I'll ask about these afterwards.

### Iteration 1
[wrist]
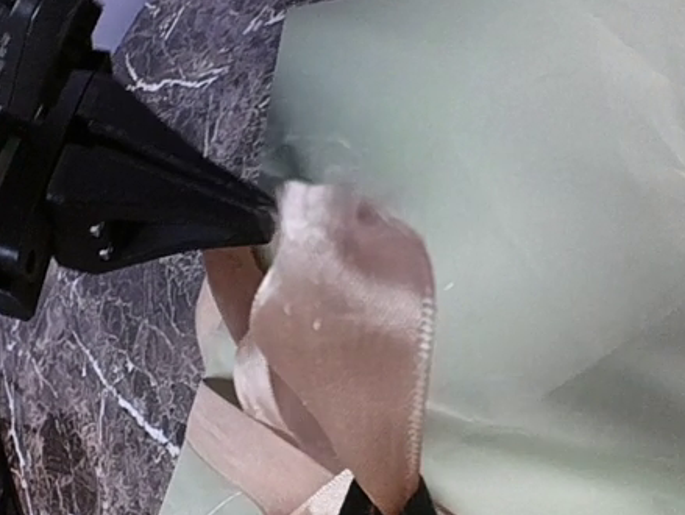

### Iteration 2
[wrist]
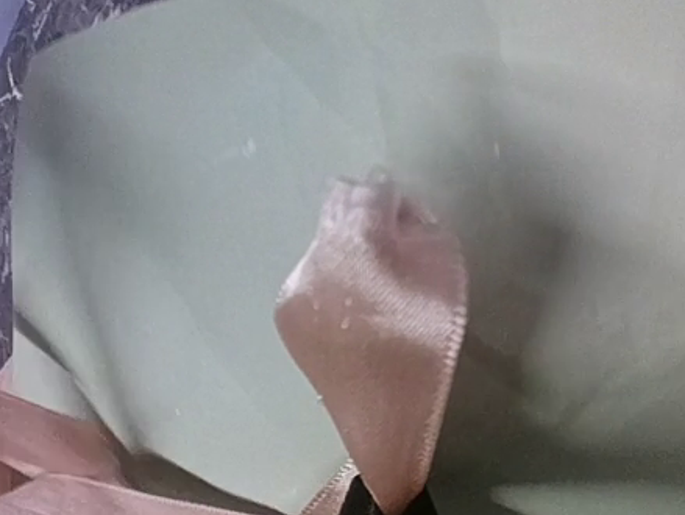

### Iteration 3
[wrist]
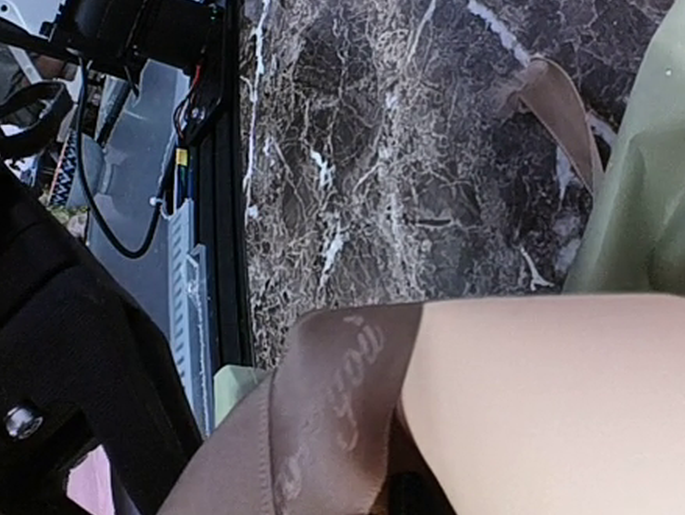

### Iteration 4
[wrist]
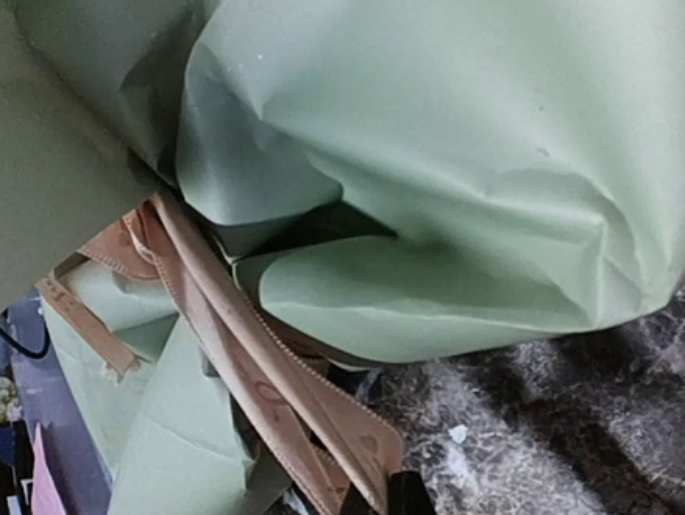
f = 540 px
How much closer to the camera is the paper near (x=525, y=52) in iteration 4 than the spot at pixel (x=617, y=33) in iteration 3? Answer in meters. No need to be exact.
0.08 m

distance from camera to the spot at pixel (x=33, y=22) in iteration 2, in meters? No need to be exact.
0.43 m

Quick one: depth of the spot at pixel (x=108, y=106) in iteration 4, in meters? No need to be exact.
0.11 m

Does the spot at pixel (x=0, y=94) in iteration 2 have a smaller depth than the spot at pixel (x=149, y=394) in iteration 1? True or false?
False

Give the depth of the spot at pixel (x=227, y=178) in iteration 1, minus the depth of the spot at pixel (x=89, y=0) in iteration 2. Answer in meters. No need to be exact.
-0.16 m

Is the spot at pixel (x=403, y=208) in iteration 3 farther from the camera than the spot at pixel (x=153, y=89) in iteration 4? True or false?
True

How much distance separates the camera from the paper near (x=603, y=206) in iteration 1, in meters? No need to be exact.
0.13 m

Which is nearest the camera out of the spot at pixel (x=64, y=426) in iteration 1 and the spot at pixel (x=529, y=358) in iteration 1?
The spot at pixel (x=529, y=358) in iteration 1

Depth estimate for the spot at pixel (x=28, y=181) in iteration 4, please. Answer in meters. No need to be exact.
0.10 m

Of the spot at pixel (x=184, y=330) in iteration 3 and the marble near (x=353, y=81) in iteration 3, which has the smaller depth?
The marble near (x=353, y=81) in iteration 3

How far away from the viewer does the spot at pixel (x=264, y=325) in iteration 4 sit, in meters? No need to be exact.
0.11 m

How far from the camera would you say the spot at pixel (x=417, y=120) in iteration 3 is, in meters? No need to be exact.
0.22 m

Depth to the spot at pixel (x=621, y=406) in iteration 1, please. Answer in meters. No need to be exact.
0.13 m

